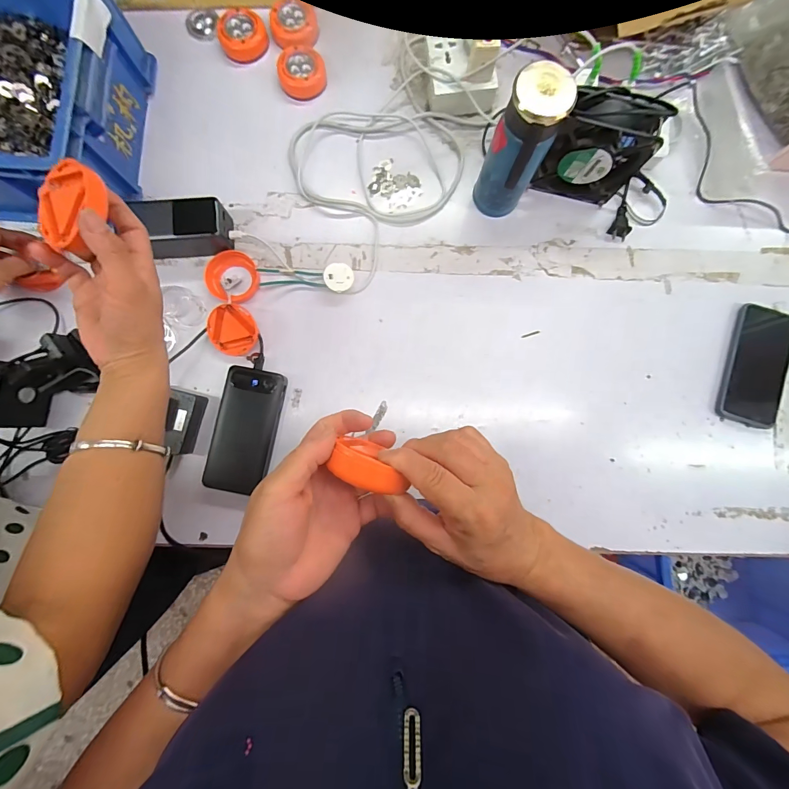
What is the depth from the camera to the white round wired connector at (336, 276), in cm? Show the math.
Opposite edges: (322, 277), (355, 277)
Physical size parallel to the image plane ≈ 4.4 cm
Size in pixels = 355 − 322 = 33 px
Focal length ≈ 370 px
Distance = focal length × physical size / size in pixels = 370 × 4.4 / 33 = 49.3 cm
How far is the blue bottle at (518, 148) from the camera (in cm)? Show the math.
Opposite edges: (559, 63), (483, 214)
Physical size parallel to the image plane ≈ 20.1 cm
Size in pixels = √((559 − 483)² + (214 − 63)²) = 169 px
Distance = focal length × physical size / size in pixels = 370 × 20.1 / 169 = 44.0 cm
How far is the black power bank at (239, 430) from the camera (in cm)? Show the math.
Opposite edges: (259, 370), (231, 493)
Physical size parallel to the image plane ≈ 16.2 cm
Size in pixels = √((259 − 231)² + (493 − 370)²) = 126 px
Distance = focal length × physical size / size in pixels = 370 × 16.2 / 126 = 47.6 cm
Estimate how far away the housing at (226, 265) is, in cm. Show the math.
Opposite edges: (203, 277), (260, 277)
Physical size parallel to the image plane ≈ 7.6 cm
Size in pixels = 260 − 203 = 57 px
Distance = focal length × physical size / size in pixels = 370 × 7.6 / 57 = 49.3 cm
